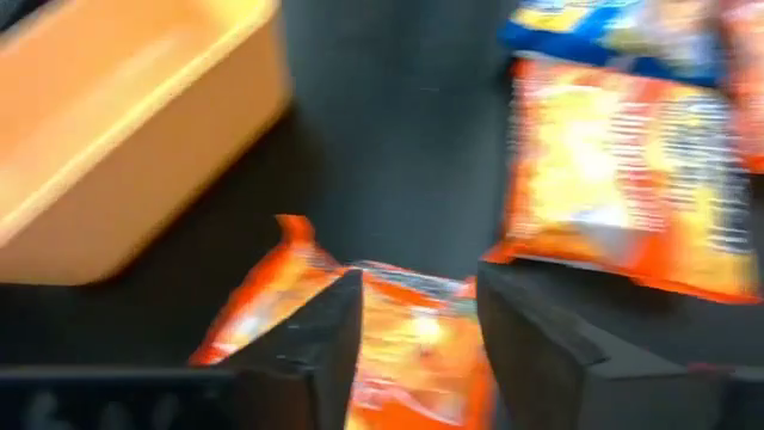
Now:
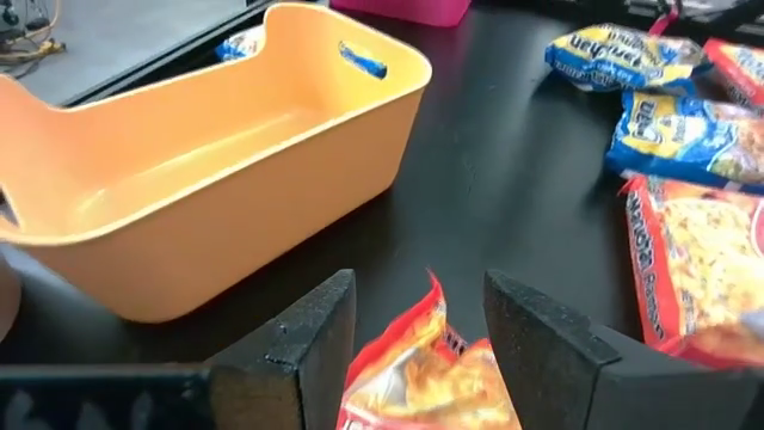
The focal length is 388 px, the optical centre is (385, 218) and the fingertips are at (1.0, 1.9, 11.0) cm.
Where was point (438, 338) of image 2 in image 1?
[309, 270]
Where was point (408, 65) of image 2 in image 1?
out of view
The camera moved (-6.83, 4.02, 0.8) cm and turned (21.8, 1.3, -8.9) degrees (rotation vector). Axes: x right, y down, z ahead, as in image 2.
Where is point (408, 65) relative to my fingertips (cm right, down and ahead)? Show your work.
Match in image 1: out of view, so can't triangulate
Depth ≈ 22.3 cm
Right of the camera = (x − centre x) × depth ÷ focal length = (408 − 385) × 22.3 ÷ 388 = 1.3 cm
Down from the camera = (y − centre y) × depth ÷ focal length = (65 − 218) × 22.3 ÷ 388 = -8.8 cm
From the fingertips = (right, down, depth) − fingertips = (1.3, -8.8, 22.3) − (1.0, 1.9, 11.0) = (0.3, -10.7, 11.3) cm
Between the fingers? no
